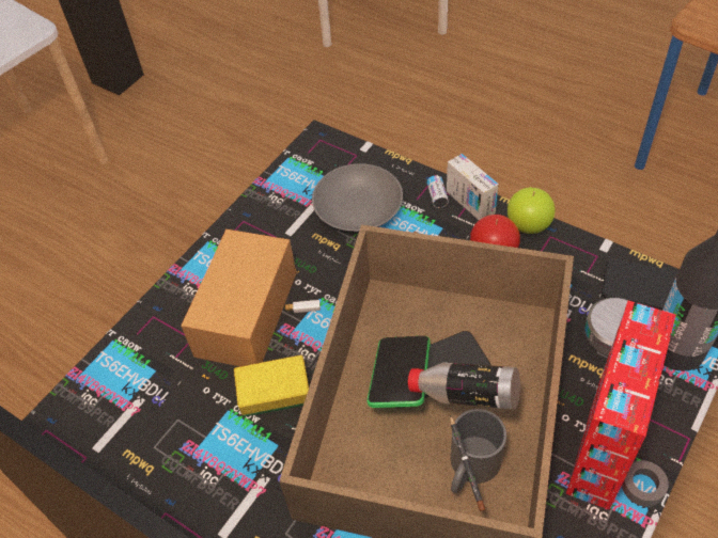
Query: Camera distance of the sponge at column 271, row 385, in mm? Return JSON.
Result: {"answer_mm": 1120}
Query: Guess how far the bottle at column 468, row 384 is from the lens. (in mm) Return JSON.
Result: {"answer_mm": 1000}
Query: How far is the box at column 240, row 299 from me, looking through this camera, in mm? Return JSON.
Result: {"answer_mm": 1149}
Query: In this picture, how far from the camera is the point at column 396, row 489, in mm? Return JSON.
Result: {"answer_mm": 1049}
Query: Which is at a greater distance from the camera, the point at column 668, row 411 or the point at column 404, row 110? Return JSON.
Result: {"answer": "point at column 404, row 110"}
Query: What distance is there between the bottle at column 468, row 384 and the sponge at column 271, row 385, in mm? Return JSON.
Result: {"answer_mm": 282}
Query: Is the point at column 371, row 137 in front of the point at column 433, row 363, as seen from the camera? Return JSON.
Result: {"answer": false}
